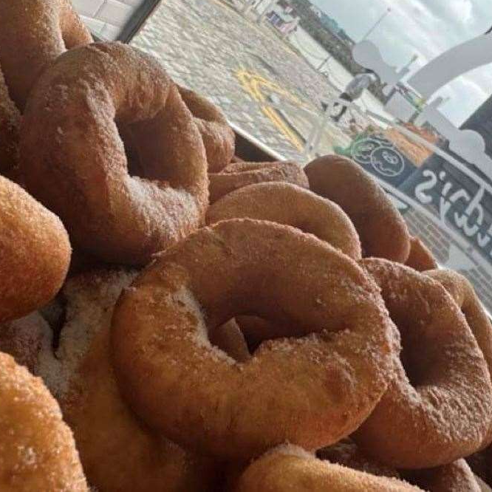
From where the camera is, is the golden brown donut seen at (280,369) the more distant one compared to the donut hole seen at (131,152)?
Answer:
No.
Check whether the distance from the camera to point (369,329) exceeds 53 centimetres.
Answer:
No.
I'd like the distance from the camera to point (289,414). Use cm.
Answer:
26.6 centimetres.
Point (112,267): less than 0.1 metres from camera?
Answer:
No.
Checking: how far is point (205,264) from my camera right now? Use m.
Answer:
0.282 metres.
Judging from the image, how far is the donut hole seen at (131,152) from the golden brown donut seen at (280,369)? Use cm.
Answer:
10.5 centimetres.
